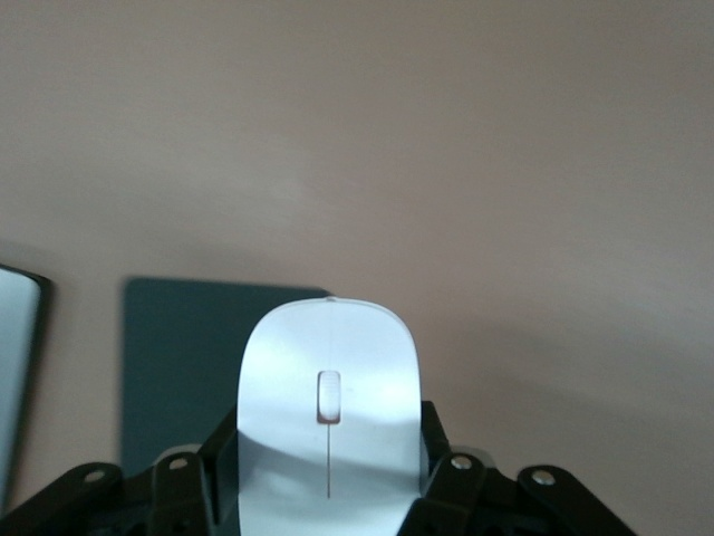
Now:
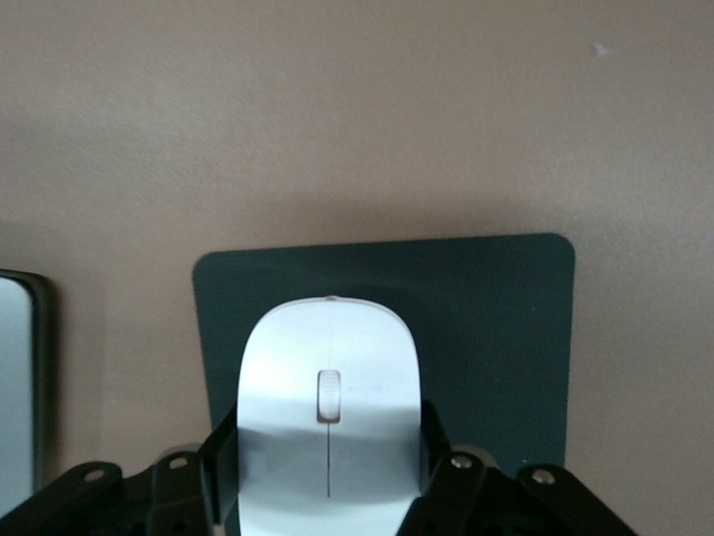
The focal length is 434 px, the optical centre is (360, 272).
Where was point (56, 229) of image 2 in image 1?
[53, 252]
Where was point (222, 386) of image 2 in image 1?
[121, 354]
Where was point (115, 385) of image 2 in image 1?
[67, 344]
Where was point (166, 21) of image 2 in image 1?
[121, 151]
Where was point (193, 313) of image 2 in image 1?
[113, 307]
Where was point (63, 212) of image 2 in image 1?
[58, 243]
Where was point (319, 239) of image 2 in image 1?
[183, 273]
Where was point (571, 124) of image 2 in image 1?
[331, 220]
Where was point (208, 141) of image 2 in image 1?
[133, 213]
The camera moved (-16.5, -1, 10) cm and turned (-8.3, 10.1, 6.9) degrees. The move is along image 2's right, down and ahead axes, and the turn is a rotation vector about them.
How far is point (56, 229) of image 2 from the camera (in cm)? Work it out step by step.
Match in image 1: (53, 252)
Lens distortion: small
Without the rotation = (53, 252) rotated by (8.3, -10.1, -6.9) degrees = (-89, 229)
Parallax in x = -89 - 56 = -145 px
Pixels from centre = -89 - 360 = -449 px
Depth = (focal length × move right - pixels from centre × move ahead) / parallax = (434 × (-16.5) - (-449) × 10) / (-145) = (-7161 - (-4490)) / (-145) = -2671 / (-145) = 18.4 cm
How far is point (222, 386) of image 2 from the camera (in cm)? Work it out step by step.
Match in image 1: (121, 354)
Lens distortion: small
Without the rotation = (121, 354) rotated by (8.3, -10.1, -6.9) degrees = (26, 332)
Parallax in x = 26 - 222 = -196 px
Pixels from centre = 26 - 360 = -334 px
Depth = (focal length × move right - pixels from centre × move ahead) / parallax = (434 × (-16.5) - (-334) × 10) / (-196) = (-7161 - (-3340)) / (-196) = -3821 / (-196) = 19.5 cm
